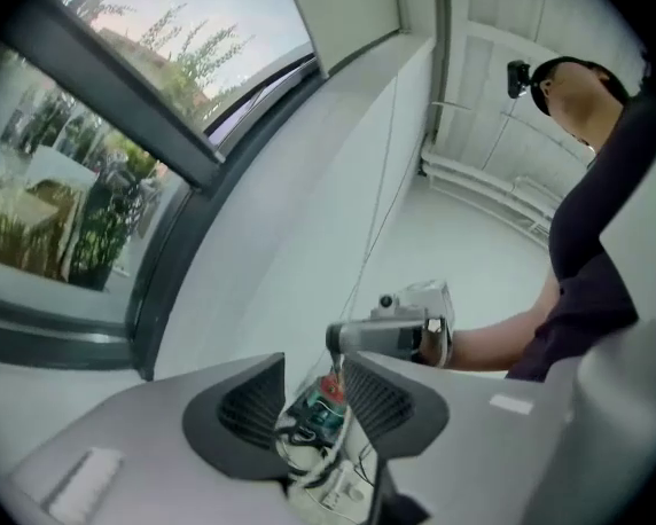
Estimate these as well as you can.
Find the distance between pixel (398,256) and the camera.
[a] 543.2cm
[b] 173.3cm
[c] 306.9cm
[d] 97.9cm

b

Please compare pixel (455,285) and pixel (251,312) and say which is nearer to the camera.
[a] pixel (251,312)
[b] pixel (455,285)

a

the depth at pixel (314,276)?
[a] 27.5cm
[b] 48.3cm

b

